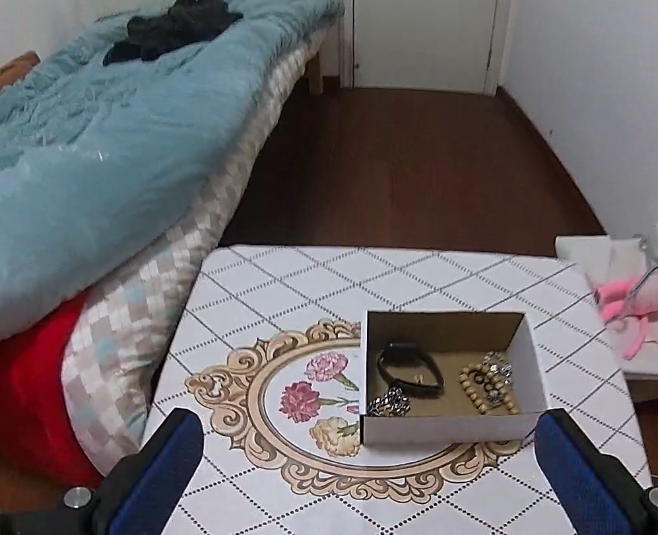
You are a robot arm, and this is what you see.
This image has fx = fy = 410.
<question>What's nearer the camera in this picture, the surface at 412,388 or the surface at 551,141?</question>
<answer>the surface at 412,388</answer>
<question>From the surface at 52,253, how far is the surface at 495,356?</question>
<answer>54.7 centimeters</answer>
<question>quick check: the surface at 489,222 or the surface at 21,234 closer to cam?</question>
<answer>the surface at 21,234</answer>
